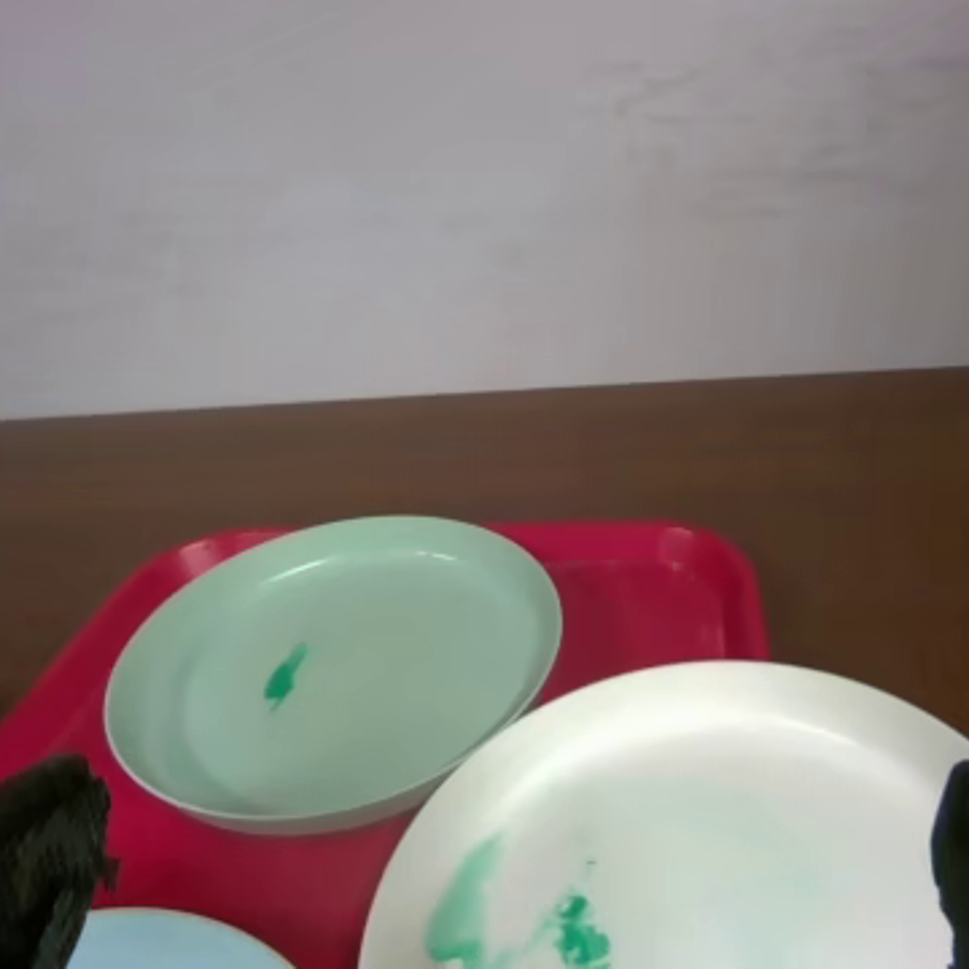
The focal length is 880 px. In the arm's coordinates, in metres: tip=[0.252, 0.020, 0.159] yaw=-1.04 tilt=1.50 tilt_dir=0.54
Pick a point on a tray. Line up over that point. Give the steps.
Tray: at (658, 582)
Spot straight below the gripper: below the picture
Offset right in the picture ≈ 0.046 m
Offset up in the picture ≈ 0.271 m
Picture right, in the arm's axes = (cos(yaw), sin(yaw)) = (cos(-1.04), sin(-1.04)) = (0.506, -0.862)
Picture up, in the arm's axes = (-sin(yaw), cos(yaw)) = (0.862, 0.506)
Move = offset right × picture right + offset up × picture up = 0.046 × (0.506, -0.862) + 0.271 × (0.862, 0.506) = (0.257, 0.097) m
New position = tip + move = (0.252, 0.020) + (0.257, 0.097) = (0.509, 0.117) m
Length of the move = √(0.257² + 0.097²) = 0.275 m
Already lined up (within 0.02 m)? 0.275 ≥ 0.02, so no
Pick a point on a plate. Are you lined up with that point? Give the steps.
Plate: at (327, 668)
Spot straight below the gripper: below the picture
Offset right in the picture ≈ -0.104 m
Offset up in the picture ≈ 0.227 m
Picture right, in the arm's axes = (cos(yaw), sin(yaw)) = (cos(-1.04), sin(-1.04)) = (0.506, -0.862)
Picture up, in the arm's axes = (-sin(yaw), cos(yaw)) = (0.862, 0.506)
Move = offset right × picture right + offset up × picture up = -0.104 × (0.506, -0.862) + 0.227 × (0.862, 0.506) = (0.143, 0.205) m
New position = tip + move = (0.252, 0.020) + (0.143, 0.205) = (0.395, 0.225) m
Length of the move = √(0.143² + 0.205²) = 0.250 m
Lined up (within 0.02 m)? 0.250 ≥ 0.02, so no
